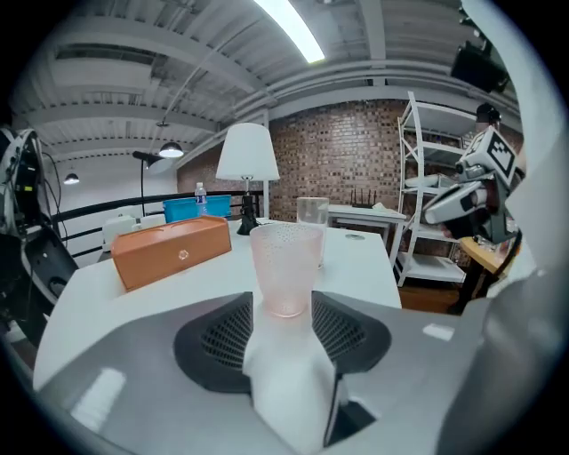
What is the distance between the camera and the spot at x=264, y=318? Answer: 14 cm
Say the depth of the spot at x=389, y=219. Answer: 103 cm
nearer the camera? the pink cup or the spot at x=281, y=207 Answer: the pink cup
